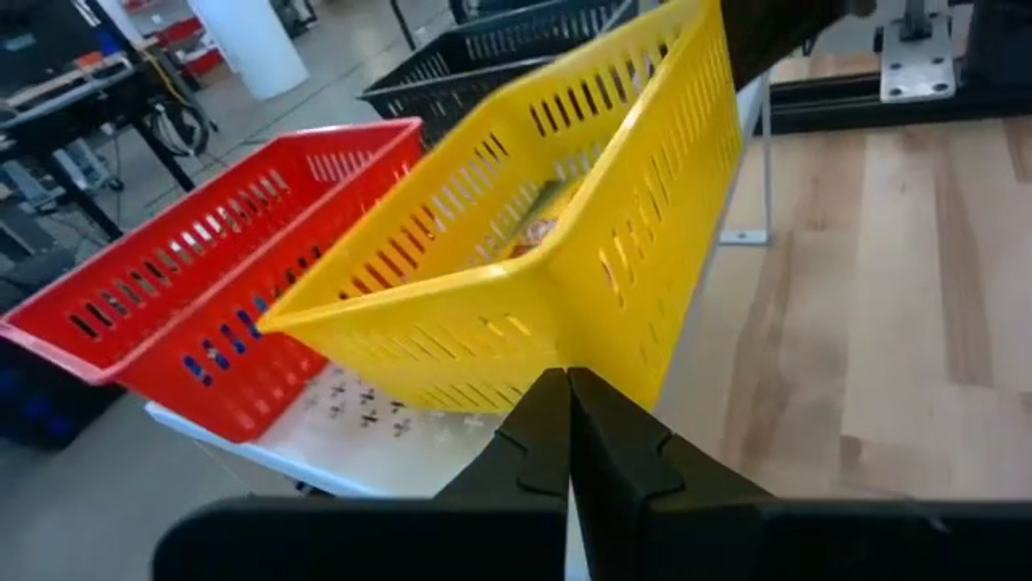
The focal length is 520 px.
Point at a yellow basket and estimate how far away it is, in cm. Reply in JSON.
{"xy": [449, 328], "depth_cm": 12.0}
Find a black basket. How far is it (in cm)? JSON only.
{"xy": [495, 47], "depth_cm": 36.7}
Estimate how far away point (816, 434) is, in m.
0.27
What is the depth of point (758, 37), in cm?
18.7
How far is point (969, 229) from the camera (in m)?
0.33
